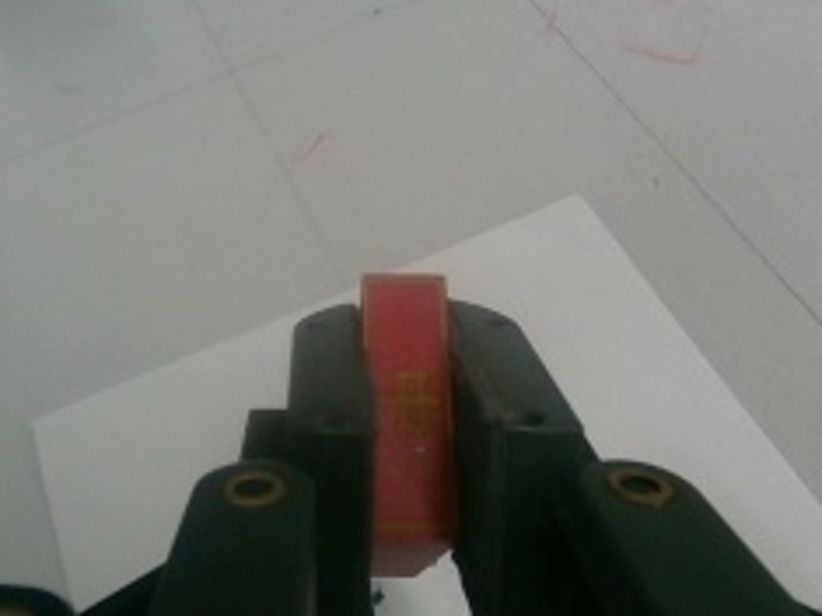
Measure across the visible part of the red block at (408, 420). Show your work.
Physical size ≈ 3.9 cm
Edges: (402, 277), (415, 571)
Apparent size = sqrt((415 - 402)^2 + (571 - 277)^2) = 294 px
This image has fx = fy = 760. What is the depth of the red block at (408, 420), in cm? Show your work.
Distance from the camera = focal length * physical size / apparent size = 760 * 3.9 / 294 = 10.1 cm
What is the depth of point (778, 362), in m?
0.167
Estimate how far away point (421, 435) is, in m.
0.092
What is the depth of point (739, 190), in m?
0.189
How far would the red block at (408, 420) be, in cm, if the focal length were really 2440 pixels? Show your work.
Distance from the camera = focal length * physical size / apparent size = 2440 * 3.9 / 294 = 32.4 cm
